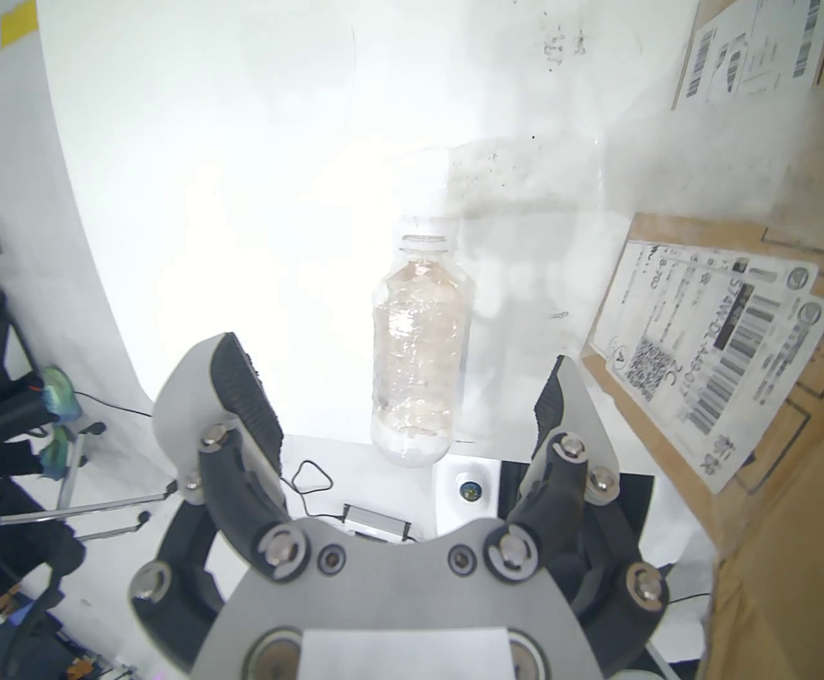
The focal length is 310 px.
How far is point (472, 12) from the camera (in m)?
0.167
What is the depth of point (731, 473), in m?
0.097
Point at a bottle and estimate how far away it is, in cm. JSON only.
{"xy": [421, 301], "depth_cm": 20.1}
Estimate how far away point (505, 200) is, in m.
0.204
